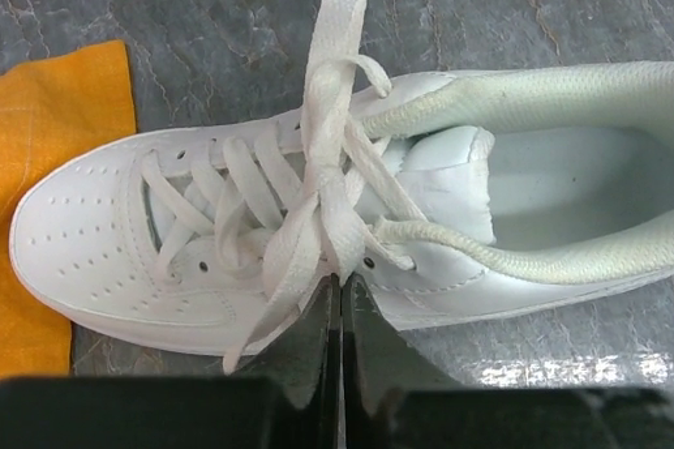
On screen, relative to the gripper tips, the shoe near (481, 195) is higher.
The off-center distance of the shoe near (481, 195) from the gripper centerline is 37 mm to the right.
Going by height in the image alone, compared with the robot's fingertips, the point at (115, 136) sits higher.
